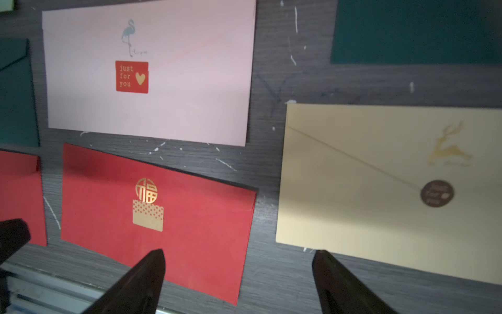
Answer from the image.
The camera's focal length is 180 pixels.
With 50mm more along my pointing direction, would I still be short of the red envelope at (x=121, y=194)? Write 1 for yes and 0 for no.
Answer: 1
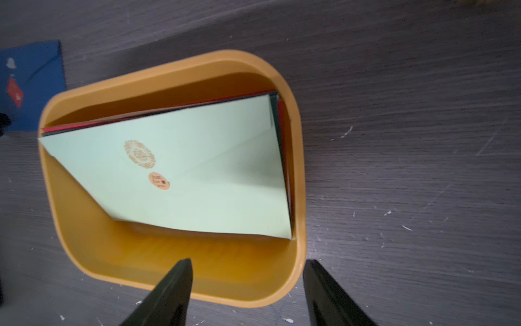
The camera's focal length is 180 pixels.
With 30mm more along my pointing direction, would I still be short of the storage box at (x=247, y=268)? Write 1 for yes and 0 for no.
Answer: 1
